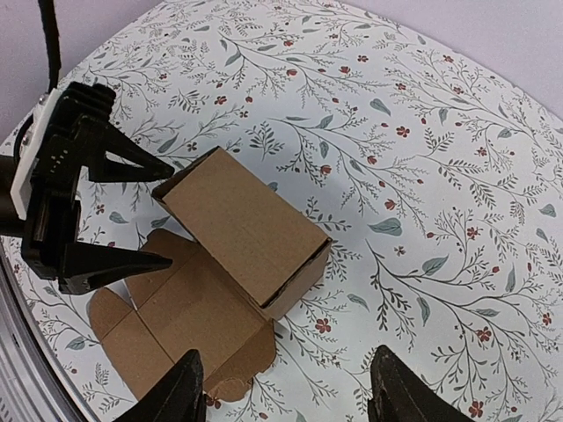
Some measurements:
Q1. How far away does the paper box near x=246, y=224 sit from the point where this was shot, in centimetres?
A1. Roughly 19.0 cm.

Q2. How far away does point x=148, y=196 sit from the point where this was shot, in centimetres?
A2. Roughly 32.5 cm.

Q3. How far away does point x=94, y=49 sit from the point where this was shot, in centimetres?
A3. Roughly 51.7 cm.

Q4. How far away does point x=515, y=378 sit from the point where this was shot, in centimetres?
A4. Roughly 20.4 cm.

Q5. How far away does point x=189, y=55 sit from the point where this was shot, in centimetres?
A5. Roughly 42.9 cm.

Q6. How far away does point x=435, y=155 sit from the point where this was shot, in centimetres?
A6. Roughly 31.4 cm.

